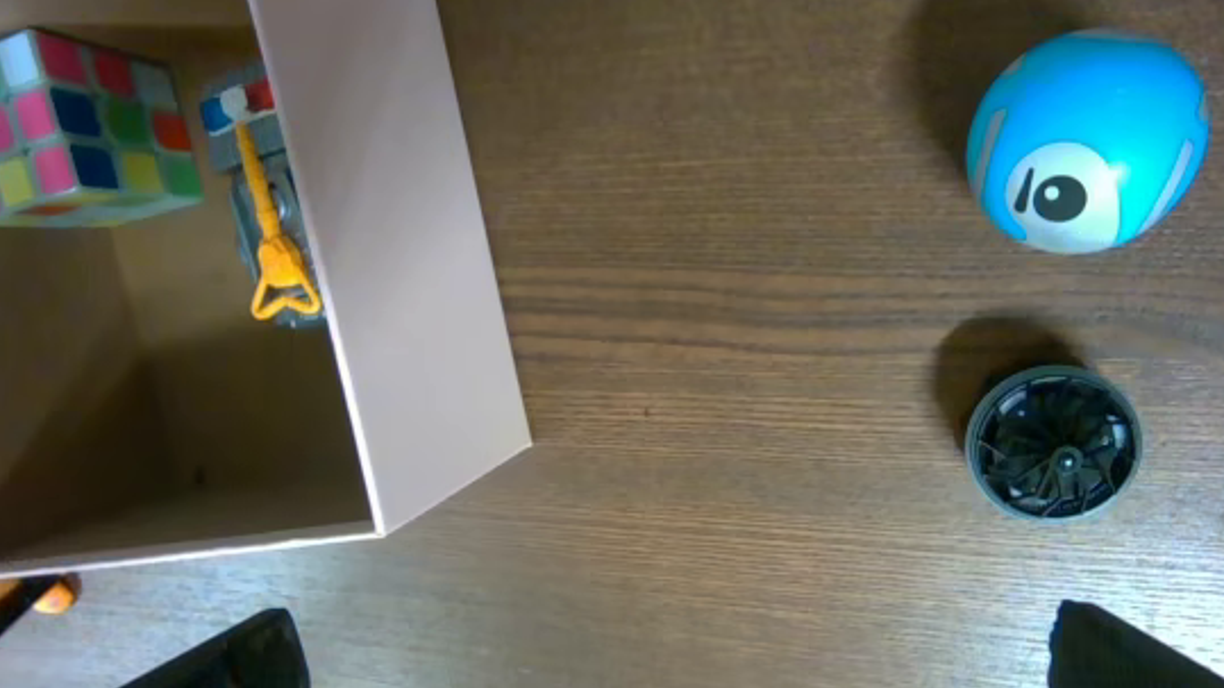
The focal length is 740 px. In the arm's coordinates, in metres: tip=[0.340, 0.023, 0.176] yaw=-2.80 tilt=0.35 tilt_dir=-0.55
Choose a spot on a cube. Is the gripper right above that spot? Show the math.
Cube: at (60, 121)
Where the gripper would land: (771, 397)
Error right in the image: about -0.247 m
Error up in the image: about 0.099 m
Image right, in the arm's axes = (cos(yaw), sin(yaw)) = (cos(-2.80), sin(-2.80)) = (-0.942, -0.335)
Image up, in the arm's axes = (-sin(yaw), cos(yaw)) = (0.335, -0.942)
Move = error right * image right + error up * image up = -0.247 * (-0.942, -0.335) + 0.099 * (0.335, -0.942) = (0.266, -0.011) m
Goal = tip + move = (0.340, 0.023) + (0.266, -0.011) = (0.606, 0.012) m
Length of the move = sqrt(0.266^2 + (-0.011)^2) = 0.266 m
Lined up (within 0.02 m)? 0.266 >= 0.02, so no
